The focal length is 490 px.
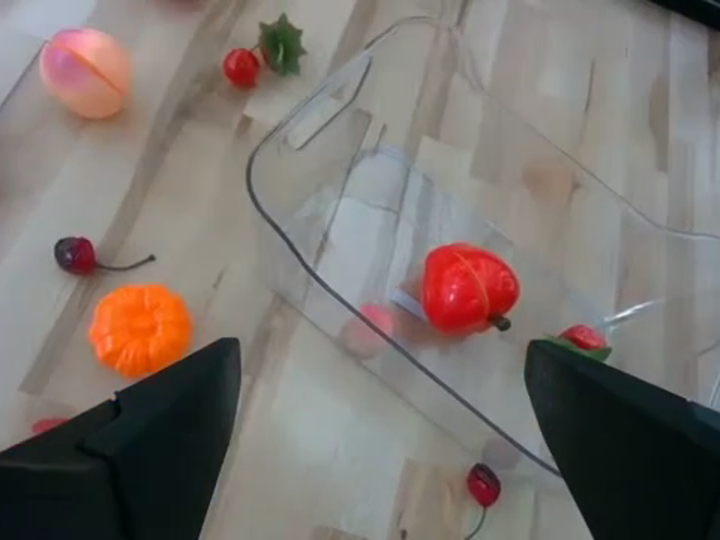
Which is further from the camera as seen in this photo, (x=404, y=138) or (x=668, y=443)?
(x=404, y=138)

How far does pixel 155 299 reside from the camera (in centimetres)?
25.6

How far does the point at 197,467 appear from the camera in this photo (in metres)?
0.08

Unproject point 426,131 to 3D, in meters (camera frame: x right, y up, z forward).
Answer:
(0.052, 0.110, 0.388)

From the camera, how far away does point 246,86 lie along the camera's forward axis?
14.18 inches

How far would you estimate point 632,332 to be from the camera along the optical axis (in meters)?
0.37

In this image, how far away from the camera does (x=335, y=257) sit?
0.33 m

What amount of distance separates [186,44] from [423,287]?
0.838 feet

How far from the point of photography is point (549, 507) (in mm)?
306

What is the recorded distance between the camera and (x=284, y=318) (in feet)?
1.00

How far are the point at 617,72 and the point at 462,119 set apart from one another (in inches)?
7.39

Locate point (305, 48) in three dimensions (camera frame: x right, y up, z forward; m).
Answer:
(-0.044, 0.177, 0.388)

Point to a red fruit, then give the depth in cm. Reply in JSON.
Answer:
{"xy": [468, 288], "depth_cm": 28.7}

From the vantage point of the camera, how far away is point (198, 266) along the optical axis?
304 millimetres

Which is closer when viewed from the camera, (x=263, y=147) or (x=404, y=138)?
(x=263, y=147)

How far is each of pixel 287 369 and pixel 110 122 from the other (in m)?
0.21

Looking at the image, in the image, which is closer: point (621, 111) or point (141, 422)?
point (141, 422)

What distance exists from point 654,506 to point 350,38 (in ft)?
1.33
